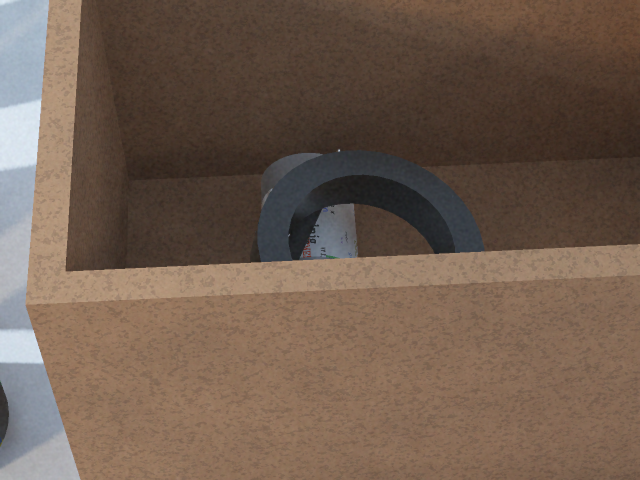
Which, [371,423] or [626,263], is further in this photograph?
[371,423]

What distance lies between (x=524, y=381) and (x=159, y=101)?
24.2 centimetres

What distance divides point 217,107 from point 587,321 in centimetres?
24.9

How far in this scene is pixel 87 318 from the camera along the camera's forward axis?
1.724ft

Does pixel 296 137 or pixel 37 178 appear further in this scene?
pixel 296 137

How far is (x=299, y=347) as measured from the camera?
55.0 cm

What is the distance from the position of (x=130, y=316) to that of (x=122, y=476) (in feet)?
0.42

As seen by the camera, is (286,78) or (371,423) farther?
(286,78)

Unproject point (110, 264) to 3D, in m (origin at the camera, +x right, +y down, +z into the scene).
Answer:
(-0.096, 0.011, 0.662)

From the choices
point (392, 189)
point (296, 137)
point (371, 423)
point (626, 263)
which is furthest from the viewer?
point (296, 137)

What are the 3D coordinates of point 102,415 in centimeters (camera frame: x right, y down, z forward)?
(-8.8, 7.1, 58.4)

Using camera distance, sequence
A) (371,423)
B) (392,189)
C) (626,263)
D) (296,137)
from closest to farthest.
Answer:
1. (626,263)
2. (371,423)
3. (392,189)
4. (296,137)

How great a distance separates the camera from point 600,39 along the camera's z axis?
692mm

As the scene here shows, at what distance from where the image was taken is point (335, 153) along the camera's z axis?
0.67m

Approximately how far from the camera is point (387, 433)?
2.001 feet

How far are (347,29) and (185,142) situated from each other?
113 millimetres

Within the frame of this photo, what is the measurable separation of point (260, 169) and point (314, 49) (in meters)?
0.09

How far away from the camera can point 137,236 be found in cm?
73.9

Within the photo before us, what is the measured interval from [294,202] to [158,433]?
0.12 m

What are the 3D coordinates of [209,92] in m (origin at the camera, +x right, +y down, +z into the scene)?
(-0.054, -0.072, 0.708)

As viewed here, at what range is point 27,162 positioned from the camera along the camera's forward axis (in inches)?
30.39

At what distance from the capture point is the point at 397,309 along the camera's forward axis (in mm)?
532

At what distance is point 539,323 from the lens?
1.788 feet
